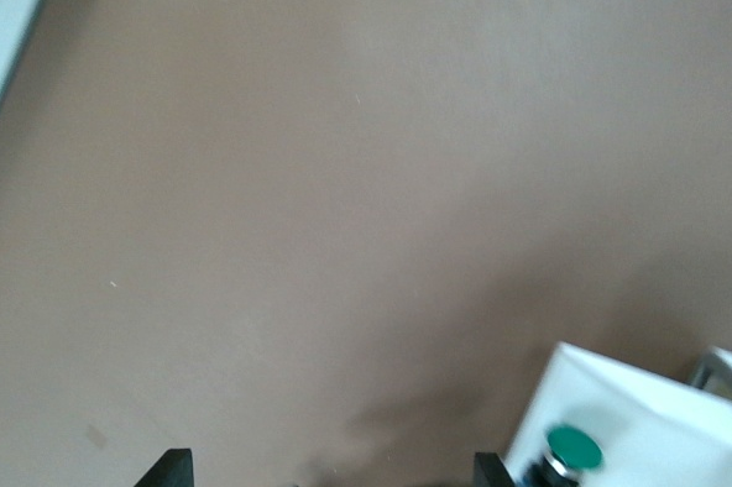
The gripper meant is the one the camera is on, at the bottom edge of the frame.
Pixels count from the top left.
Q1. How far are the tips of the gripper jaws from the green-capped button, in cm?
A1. Approximately 23.8 centimetres

